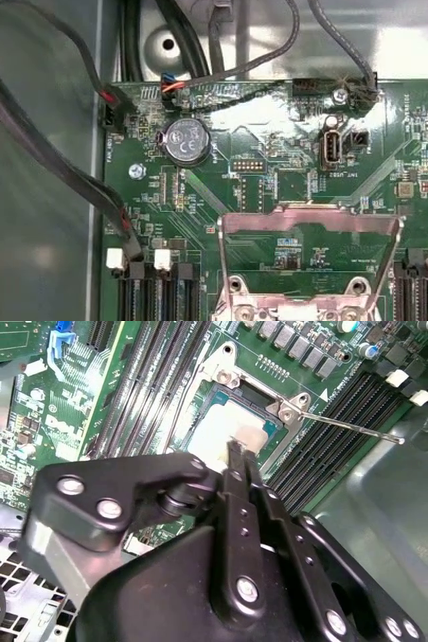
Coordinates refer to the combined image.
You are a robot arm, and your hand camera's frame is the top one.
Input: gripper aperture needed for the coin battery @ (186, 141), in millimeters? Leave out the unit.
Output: 22
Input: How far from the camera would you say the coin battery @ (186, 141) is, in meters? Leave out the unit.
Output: 0.187
